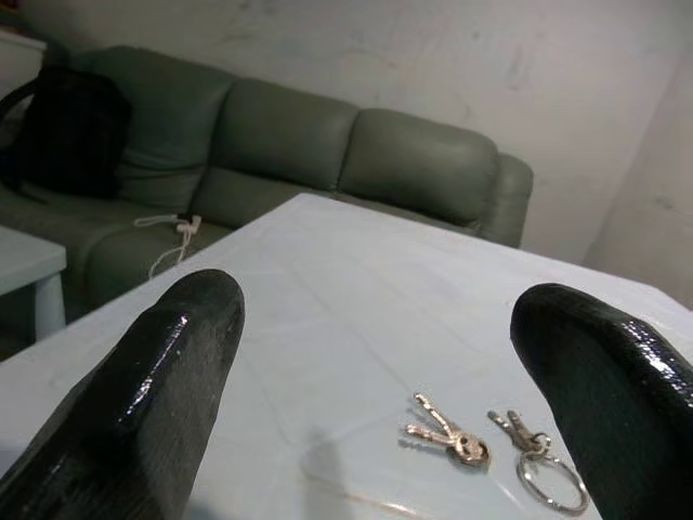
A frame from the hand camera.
Between point column 622, row 369 and point column 256, row 404, the one that lies farther from the camera is point column 256, row 404.
The segment joining point column 331, row 447 and point column 471, row 303 has a length of 33 centimeters.
Point column 605, row 307 sits 8 centimeters from the camera.
Point column 331, row 447 is at a depth of 24 centimeters.
